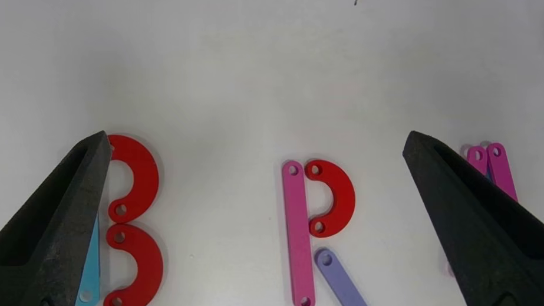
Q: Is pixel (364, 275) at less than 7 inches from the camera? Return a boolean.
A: false
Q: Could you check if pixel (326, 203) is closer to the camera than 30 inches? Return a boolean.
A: true
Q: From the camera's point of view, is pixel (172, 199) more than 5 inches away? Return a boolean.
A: true
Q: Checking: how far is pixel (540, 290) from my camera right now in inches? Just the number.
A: 3.0
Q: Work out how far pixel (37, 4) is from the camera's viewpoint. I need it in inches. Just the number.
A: 12.1
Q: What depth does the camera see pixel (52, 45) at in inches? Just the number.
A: 12.1
